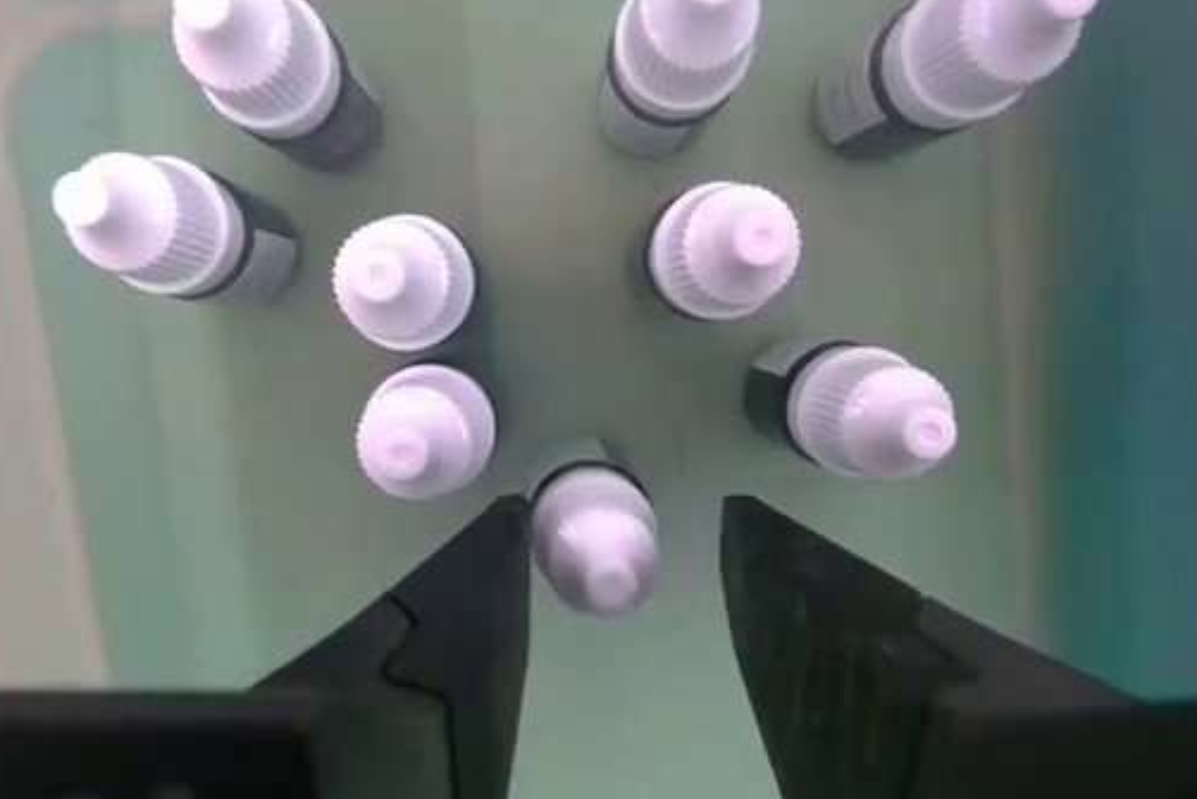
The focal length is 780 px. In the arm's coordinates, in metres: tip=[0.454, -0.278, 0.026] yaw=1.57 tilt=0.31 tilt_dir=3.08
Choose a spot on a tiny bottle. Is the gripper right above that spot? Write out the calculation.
Tiny bottle: pixel (165, 227)
Spot straight below the gripper: (609, 541)
Gap right in the picture ~ -0.055 m
Gap up in the picture ~ 0.041 m
Picture right, in the arm's axes = (cos(yaw), sin(yaw)) = (cos(1.57), sin(1.57)) = (0.001, 1.000)
Picture up, in the arm's axes = (-sin(yaw), cos(yaw)) = (-1.000, 0.001)
Move = gap right * picture right + gap up * picture up = -0.055 * (0.001, 1.000) + 0.041 * (-1.000, 0.001) = (-0.041, -0.055) m
Target = tip + move = (0.454, -0.278) + (-0.041, -0.055) = (0.413, -0.333) m
Length of the move = sqrt((-0.041)**2 + (-0.055)**2) = 0.069 m
Lined up (within 0.02 m)? 0.069 >= 0.02, so no
